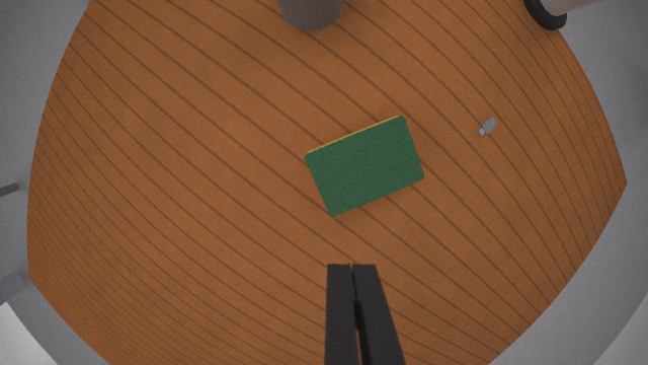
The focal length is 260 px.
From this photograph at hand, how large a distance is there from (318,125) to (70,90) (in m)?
0.420

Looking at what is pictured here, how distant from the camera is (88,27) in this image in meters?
0.243

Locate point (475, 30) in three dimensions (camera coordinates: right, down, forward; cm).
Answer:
(19.0, -19.0, 25.1)

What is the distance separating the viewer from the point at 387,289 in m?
0.330

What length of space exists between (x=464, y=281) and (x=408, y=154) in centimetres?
22.4

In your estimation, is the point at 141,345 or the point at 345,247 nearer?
the point at 345,247

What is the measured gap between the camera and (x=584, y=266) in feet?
3.523

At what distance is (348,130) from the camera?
0.929 ft

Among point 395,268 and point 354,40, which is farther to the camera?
point 395,268

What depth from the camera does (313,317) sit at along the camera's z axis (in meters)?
0.342

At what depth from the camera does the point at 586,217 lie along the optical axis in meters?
0.308

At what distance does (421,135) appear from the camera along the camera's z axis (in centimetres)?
28.3

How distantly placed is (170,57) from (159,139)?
106mm

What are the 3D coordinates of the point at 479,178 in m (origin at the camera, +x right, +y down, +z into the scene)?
(0.199, -0.005, 0.294)

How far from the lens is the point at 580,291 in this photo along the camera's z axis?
3.695 feet

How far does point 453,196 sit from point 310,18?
261 mm

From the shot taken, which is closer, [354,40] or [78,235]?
[354,40]

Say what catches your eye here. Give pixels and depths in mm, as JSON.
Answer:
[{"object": "plug", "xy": [487, 126], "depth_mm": 273}, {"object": "sponge", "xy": [365, 165], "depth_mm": 260}]
